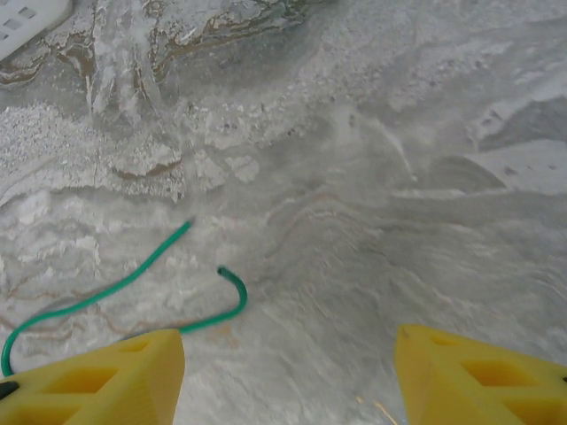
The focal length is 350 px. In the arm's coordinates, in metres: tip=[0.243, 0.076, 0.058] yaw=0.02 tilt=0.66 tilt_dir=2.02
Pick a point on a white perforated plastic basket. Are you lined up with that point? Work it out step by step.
White perforated plastic basket: at (24, 18)
Spot straight below the gripper: (324, 318)
Gap right in the image ~ -0.145 m
Gap up in the image ~ 0.149 m
Image right, in the arm's axes = (cos(yaw), sin(yaw)) = (cos(0.02), sin(0.02)) = (1.000, 0.020)
Image up, in the arm's axes = (-sin(yaw), cos(yaw)) = (-0.020, 1.000)
Move = gap right * image right + gap up * image up = -0.145 * (1.000, 0.020) + 0.149 * (-0.020, 1.000) = (-0.148, 0.146) m
New position = tip + move = (0.243, 0.076) + (-0.148, 0.146) = (0.095, 0.222) m
Distance to move = sqrt((-0.148)**2 + 0.146**2) = 0.208 m
Lined up (within 0.02 m)? 0.208 >= 0.02, so no
